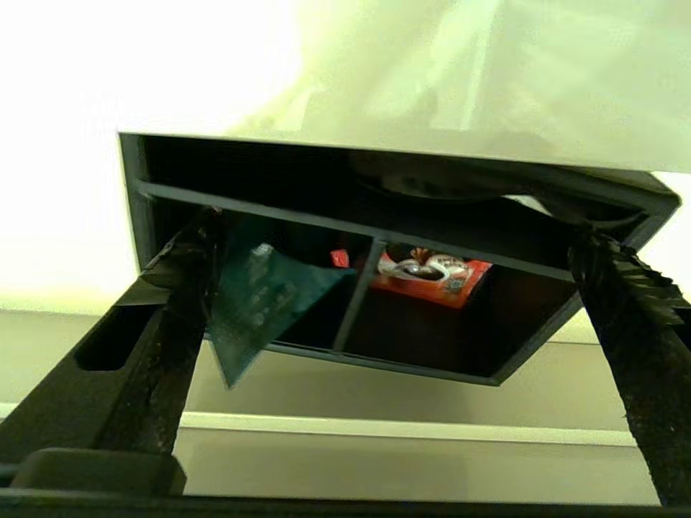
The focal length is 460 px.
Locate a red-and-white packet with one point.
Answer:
(431, 276)

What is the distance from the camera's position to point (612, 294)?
109 mm

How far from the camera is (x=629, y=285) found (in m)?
0.103

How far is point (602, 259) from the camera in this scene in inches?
4.62

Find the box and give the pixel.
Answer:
(414, 324)

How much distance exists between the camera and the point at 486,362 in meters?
0.218

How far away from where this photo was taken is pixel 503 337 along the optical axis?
0.210m

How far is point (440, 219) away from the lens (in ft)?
0.507

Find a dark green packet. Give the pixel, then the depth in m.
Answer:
[258,306], 0.178 m

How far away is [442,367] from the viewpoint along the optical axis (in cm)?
22.1

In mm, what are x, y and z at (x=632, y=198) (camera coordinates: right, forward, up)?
(85, 134, 18)

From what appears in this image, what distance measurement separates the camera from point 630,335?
0.099 metres

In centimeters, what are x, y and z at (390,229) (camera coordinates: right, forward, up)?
(1.5, 14.9, 0.9)
